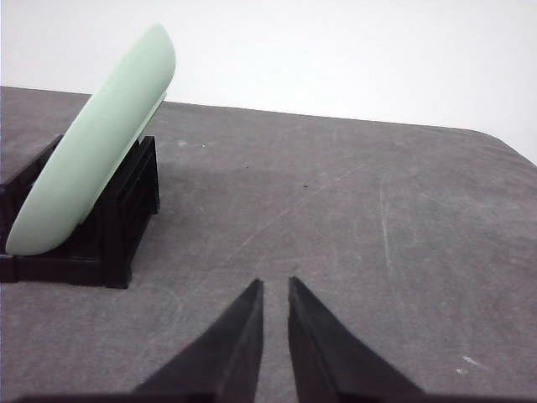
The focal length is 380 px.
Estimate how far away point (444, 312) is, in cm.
30.4
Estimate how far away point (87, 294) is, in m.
0.282
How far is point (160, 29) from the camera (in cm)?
25.6
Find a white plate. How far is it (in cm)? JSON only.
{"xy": [96, 143], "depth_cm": 21.1}
